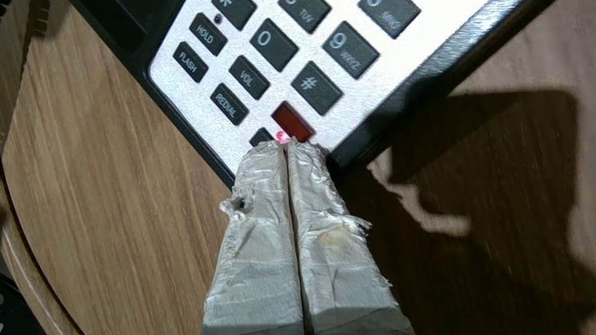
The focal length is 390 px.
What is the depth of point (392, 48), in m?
0.11
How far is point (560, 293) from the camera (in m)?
0.13
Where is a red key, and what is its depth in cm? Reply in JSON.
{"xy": [293, 123], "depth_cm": 13.4}
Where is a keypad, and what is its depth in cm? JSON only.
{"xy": [297, 41], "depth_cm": 12.8}
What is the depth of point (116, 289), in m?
0.23
